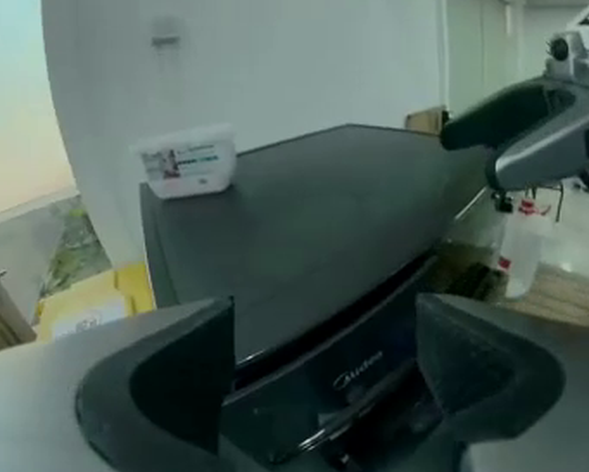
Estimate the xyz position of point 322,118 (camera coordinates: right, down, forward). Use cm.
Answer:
(12.5, -55.6, 114.3)

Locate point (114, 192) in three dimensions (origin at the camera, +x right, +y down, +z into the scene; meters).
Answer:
(-0.598, -0.115, 0.787)

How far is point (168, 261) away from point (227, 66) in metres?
0.836

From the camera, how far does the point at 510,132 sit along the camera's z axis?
0.155m

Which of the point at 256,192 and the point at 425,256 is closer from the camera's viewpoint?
the point at 425,256

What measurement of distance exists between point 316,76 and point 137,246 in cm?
102.2

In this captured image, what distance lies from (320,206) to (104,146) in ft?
2.555

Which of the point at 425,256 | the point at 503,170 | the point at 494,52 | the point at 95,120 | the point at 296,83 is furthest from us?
the point at 494,52

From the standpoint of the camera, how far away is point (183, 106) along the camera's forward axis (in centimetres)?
79.6

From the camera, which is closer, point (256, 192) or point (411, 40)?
point (256, 192)

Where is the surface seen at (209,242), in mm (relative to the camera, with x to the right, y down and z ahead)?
(-95, 10, 296)

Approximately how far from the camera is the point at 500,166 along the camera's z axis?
11.3 cm

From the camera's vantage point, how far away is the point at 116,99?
669 millimetres

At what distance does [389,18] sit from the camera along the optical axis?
1.109m

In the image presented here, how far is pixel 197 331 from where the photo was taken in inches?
2.90

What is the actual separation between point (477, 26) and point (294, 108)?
310.4 cm

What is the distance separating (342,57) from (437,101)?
1.164 metres

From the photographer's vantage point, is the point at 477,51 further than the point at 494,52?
No

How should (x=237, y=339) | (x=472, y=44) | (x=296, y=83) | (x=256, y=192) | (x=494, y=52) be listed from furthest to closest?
(x=494, y=52)
(x=472, y=44)
(x=296, y=83)
(x=256, y=192)
(x=237, y=339)

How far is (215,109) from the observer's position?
860 mm

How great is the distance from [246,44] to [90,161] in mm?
682

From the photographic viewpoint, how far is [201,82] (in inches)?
31.01

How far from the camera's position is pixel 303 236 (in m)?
0.279
